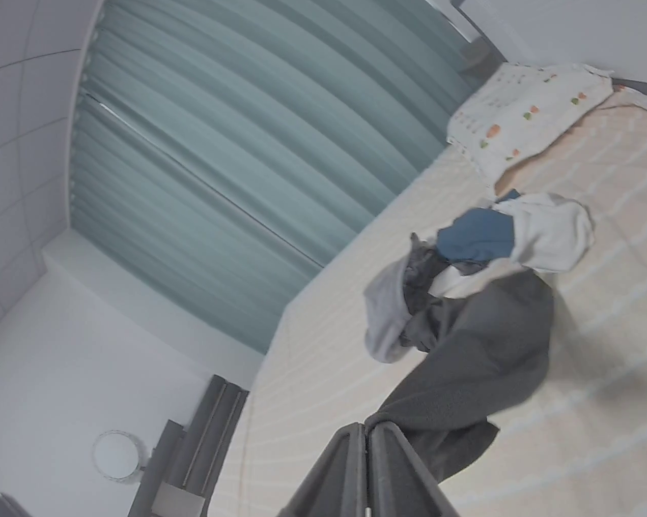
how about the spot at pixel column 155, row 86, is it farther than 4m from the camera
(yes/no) no
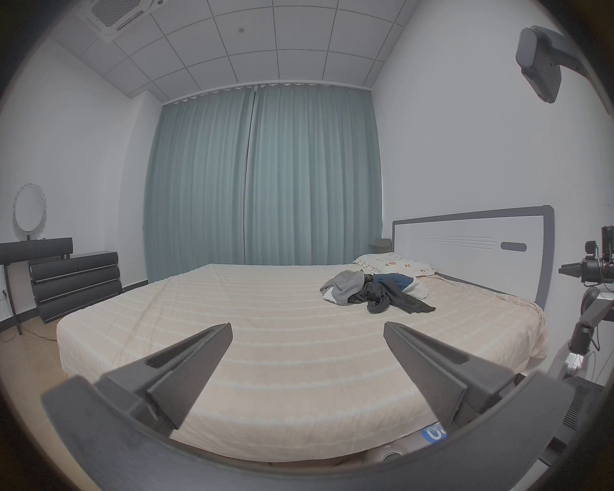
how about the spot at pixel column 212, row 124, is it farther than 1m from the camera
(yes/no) yes
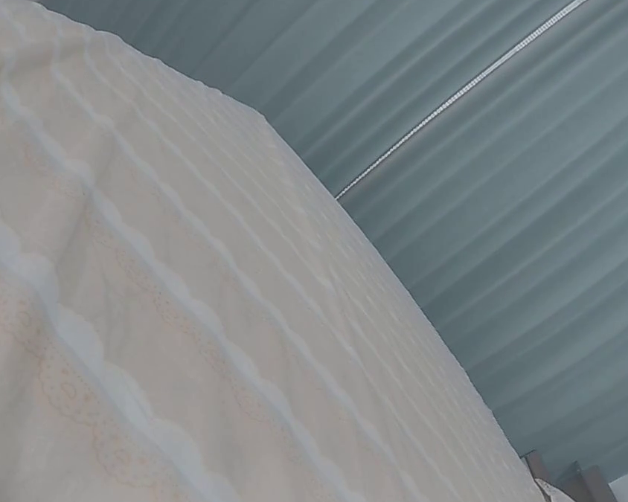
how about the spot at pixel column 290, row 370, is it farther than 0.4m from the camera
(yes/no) no
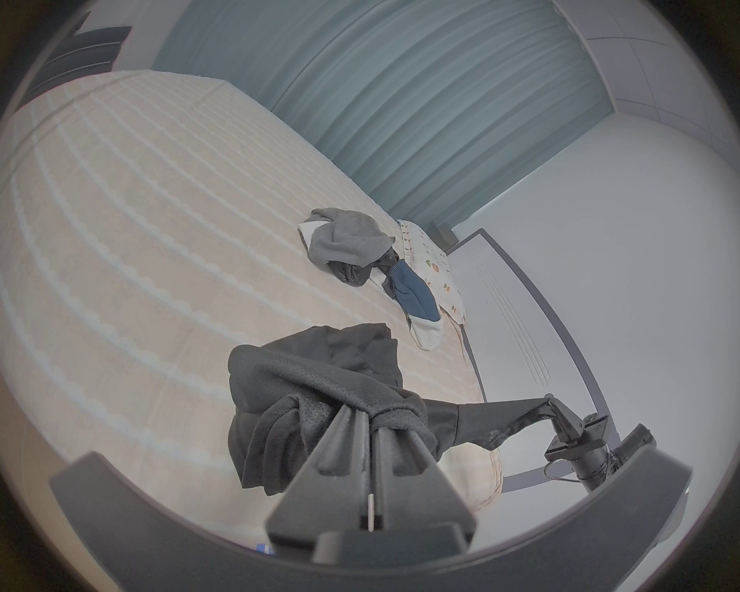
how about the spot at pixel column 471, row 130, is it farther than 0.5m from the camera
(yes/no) yes
